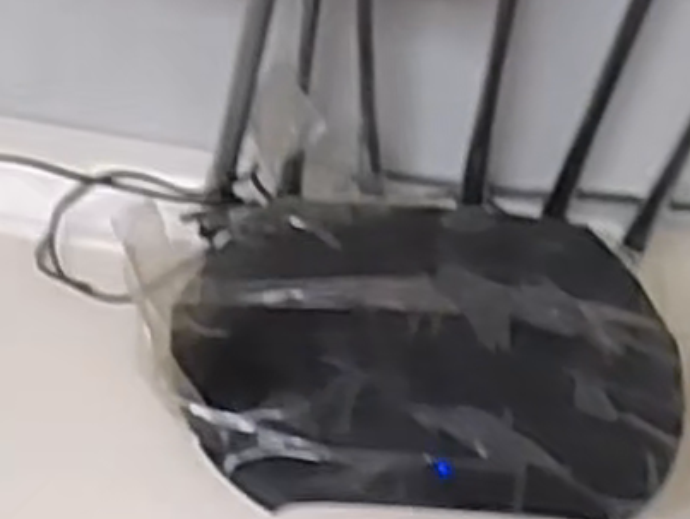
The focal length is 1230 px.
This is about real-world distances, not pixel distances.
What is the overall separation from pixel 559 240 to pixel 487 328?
2.40 inches

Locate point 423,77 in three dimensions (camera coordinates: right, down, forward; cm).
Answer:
(3.6, -8.2, 55.8)

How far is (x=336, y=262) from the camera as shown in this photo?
1.780ft

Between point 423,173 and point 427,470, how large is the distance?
0.153 m

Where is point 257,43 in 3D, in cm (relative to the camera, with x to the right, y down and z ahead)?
(-3.5, -8.8, 49.6)

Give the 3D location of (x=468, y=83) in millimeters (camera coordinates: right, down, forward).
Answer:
(55, -78, 549)

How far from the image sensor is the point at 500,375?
20.45 inches

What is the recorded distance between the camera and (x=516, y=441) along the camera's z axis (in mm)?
506

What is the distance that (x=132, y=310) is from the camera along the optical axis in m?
0.529

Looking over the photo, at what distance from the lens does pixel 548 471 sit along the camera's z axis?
0.503 metres

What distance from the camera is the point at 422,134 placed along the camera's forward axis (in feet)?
1.891

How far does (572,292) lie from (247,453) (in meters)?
0.160

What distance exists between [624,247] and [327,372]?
0.162m

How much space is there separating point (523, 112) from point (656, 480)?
0.169 meters

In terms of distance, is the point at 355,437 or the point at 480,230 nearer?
the point at 355,437

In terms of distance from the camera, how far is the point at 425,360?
51.6 cm

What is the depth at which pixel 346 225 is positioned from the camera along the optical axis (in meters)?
0.555

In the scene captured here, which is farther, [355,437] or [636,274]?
[636,274]

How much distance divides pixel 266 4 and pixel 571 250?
182 millimetres

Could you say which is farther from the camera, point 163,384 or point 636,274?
point 636,274

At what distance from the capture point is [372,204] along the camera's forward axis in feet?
1.849
